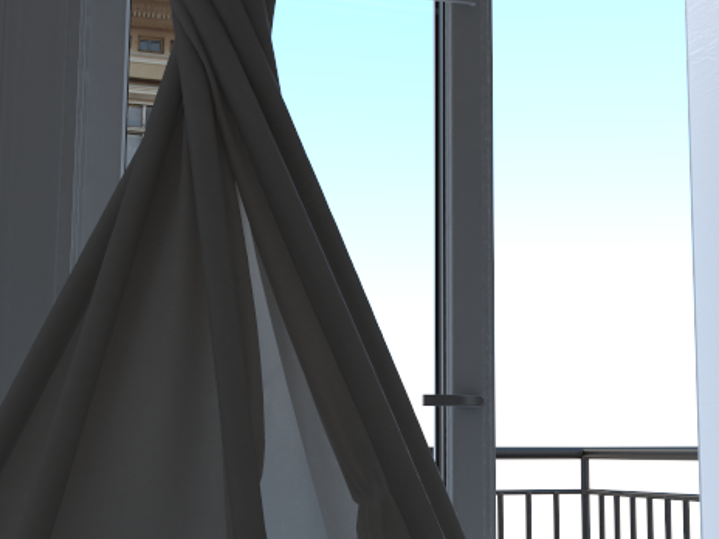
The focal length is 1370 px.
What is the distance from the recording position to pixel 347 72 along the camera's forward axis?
209cm

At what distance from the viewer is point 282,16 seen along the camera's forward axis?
2066 mm

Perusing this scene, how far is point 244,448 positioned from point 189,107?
31 cm

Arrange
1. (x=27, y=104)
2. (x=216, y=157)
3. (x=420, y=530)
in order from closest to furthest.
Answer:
(x=420, y=530) → (x=216, y=157) → (x=27, y=104)

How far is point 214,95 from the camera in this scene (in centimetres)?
115

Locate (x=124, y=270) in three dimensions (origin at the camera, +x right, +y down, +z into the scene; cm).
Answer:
(-18, 0, 108)

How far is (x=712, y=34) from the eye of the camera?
8.73 feet

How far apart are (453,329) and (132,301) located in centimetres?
102

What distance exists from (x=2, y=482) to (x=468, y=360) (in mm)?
1057

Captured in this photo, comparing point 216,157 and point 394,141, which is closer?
point 216,157

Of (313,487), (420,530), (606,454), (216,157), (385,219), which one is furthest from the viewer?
(606,454)

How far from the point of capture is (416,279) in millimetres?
2082

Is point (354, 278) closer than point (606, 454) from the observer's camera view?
Yes

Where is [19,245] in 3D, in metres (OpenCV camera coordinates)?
(-0.42, -0.03, 1.73)

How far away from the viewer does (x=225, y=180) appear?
1.13m

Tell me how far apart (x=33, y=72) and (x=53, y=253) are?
0.23 m

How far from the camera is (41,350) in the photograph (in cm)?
114

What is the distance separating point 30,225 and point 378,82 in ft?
2.01

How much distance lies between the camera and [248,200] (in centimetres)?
112

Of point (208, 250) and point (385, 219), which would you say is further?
point (385, 219)

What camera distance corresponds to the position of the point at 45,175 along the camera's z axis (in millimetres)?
1755

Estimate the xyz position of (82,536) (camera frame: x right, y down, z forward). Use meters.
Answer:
(-0.20, 0.20, 1.02)

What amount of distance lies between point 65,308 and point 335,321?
0.76ft
